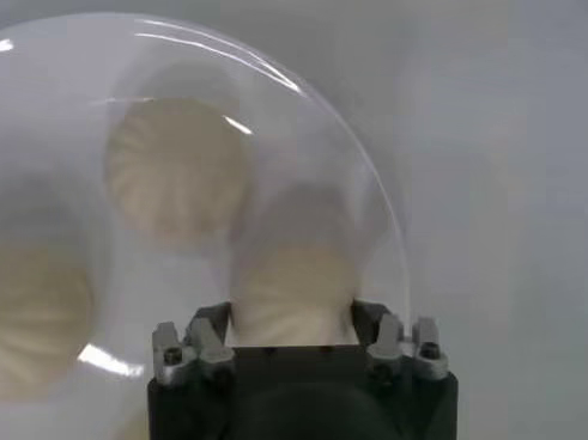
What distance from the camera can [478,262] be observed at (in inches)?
11.04

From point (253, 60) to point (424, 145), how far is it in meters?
0.130

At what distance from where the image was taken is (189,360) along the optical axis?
0.147m

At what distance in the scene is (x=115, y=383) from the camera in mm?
219

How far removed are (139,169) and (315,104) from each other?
110 millimetres

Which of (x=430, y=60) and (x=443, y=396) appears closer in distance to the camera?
(x=443, y=396)

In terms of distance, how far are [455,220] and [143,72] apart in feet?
0.734

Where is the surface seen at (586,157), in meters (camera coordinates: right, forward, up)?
(0.224, 0.308, 0.048)

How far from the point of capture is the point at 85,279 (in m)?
0.217

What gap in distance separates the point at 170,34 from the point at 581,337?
0.351m

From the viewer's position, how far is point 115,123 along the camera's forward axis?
22.6cm

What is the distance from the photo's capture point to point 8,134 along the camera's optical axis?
0.209 metres

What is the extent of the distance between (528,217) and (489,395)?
13.0 centimetres

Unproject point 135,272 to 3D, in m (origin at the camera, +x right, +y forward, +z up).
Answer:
(-0.092, 0.226, -0.030)

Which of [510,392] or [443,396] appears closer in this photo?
[443,396]

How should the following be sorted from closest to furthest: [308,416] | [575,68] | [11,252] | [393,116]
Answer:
[308,416] < [11,252] < [393,116] < [575,68]

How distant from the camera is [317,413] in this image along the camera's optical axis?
12.5 cm

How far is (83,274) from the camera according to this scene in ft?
0.715

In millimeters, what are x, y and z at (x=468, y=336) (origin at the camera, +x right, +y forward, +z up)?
(121, 275, -81)

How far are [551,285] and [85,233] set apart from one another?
31.9cm

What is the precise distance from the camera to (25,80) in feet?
0.677

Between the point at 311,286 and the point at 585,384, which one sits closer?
the point at 311,286

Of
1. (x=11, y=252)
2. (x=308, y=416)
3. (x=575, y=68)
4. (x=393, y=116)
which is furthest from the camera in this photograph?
(x=575, y=68)
